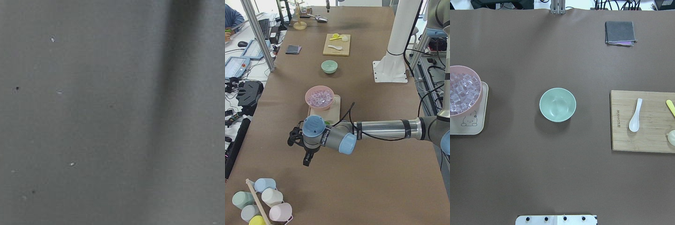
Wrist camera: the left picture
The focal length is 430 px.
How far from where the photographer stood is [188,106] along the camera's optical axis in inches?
12.28

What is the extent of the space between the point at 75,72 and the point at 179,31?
0.08 metres

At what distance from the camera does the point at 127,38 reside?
323 mm

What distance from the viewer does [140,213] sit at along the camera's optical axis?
305 millimetres

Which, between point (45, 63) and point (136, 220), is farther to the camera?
point (45, 63)

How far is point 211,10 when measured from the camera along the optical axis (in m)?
0.32

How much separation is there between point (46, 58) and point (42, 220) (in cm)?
11.9

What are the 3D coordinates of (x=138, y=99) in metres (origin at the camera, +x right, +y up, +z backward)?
(0.019, 0.009, -0.316)

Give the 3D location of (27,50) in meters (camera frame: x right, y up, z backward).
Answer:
(-0.063, 0.046, -0.329)

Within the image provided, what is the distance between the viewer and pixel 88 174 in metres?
0.31

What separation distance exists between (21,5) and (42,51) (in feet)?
0.13

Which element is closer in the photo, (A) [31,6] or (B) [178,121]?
(B) [178,121]

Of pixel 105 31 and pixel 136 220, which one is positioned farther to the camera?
pixel 105 31

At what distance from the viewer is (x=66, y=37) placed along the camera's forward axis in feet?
1.07

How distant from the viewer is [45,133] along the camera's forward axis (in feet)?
1.05

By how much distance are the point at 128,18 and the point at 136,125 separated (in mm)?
80

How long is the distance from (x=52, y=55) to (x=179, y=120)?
0.344 ft

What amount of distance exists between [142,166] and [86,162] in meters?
0.04

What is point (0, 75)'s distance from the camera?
0.33 m

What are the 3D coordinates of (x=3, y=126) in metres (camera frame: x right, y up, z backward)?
(-0.080, -0.011, -0.323)

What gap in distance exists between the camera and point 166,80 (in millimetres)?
316
